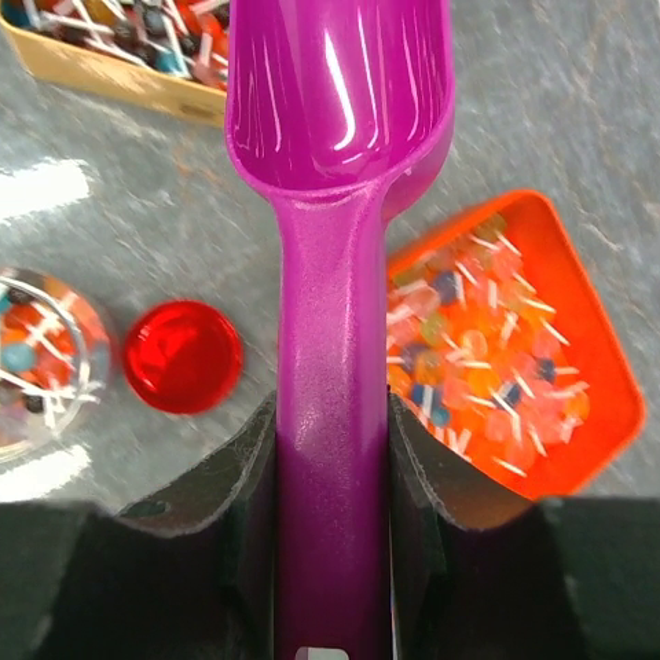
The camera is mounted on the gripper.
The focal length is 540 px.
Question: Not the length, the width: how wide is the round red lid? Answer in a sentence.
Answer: Width-wise, the round red lid comes in at 0.064 metres.

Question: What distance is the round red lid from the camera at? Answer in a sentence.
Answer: Along the camera's viewing axis, the round red lid is 0.311 metres out.

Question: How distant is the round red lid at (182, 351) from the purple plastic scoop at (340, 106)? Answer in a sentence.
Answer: distance from the purple plastic scoop at (340, 106) to the round red lid at (182, 351) is roughly 0.198 metres

